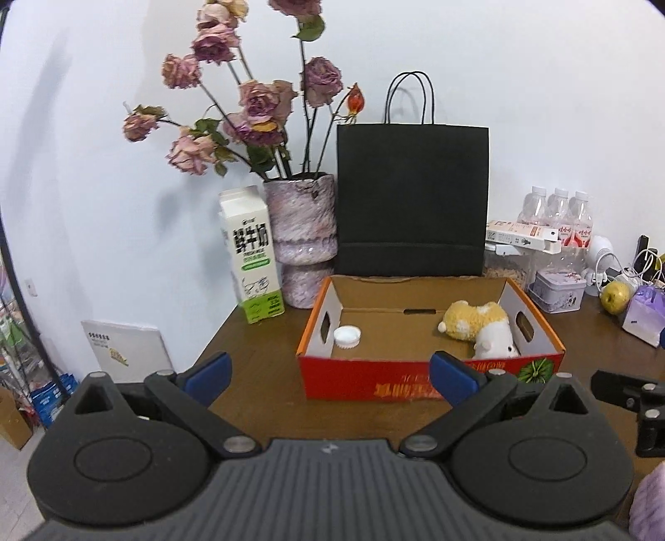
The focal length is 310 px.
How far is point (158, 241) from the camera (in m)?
0.70
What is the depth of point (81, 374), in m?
1.03
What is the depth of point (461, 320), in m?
0.43
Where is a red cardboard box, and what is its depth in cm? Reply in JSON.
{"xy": [366, 381], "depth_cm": 34.0}
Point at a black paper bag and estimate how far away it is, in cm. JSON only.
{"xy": [412, 200], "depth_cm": 48.5}
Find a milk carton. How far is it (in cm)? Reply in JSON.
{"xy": [251, 258], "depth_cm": 50.9}
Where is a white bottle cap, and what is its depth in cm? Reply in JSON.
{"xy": [347, 336], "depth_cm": 46.7}
